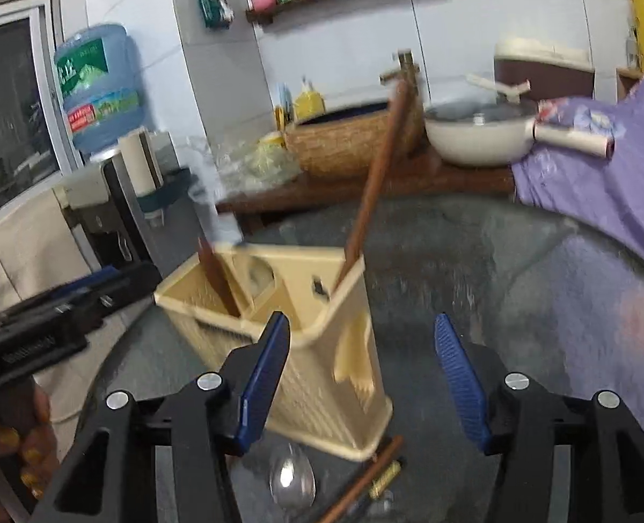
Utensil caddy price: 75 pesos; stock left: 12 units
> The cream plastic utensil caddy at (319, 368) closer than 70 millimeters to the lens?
No
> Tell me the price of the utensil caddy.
75 pesos
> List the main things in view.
Utensil caddy, spoons, table, basket, white pan, water bottle, purple cloth, gripper jaws
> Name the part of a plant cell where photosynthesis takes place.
The chloroplast
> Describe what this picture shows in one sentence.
Black gripper jaws with blue pads are held over a dark round table with a cream utensil caddy on it, with spoons and sticks lying nearby and a pan, a basket and a water bottle in the background.
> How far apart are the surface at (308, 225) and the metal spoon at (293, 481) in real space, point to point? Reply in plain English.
Best guess: 495 millimeters.
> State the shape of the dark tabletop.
Round
